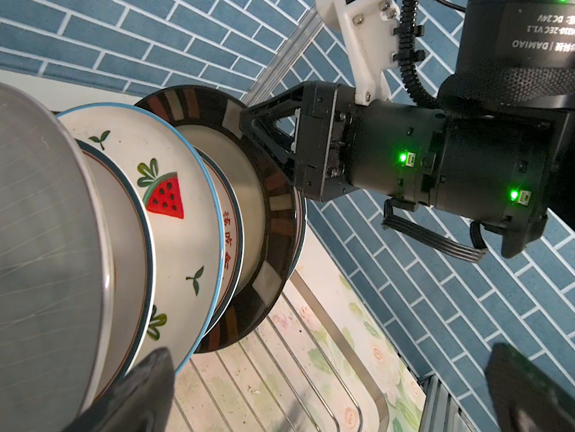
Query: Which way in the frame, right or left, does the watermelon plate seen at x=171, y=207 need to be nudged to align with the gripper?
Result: right
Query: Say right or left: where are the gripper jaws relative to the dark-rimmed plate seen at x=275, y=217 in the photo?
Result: right
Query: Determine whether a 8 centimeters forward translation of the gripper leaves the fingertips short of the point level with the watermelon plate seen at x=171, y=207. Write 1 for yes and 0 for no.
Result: 1
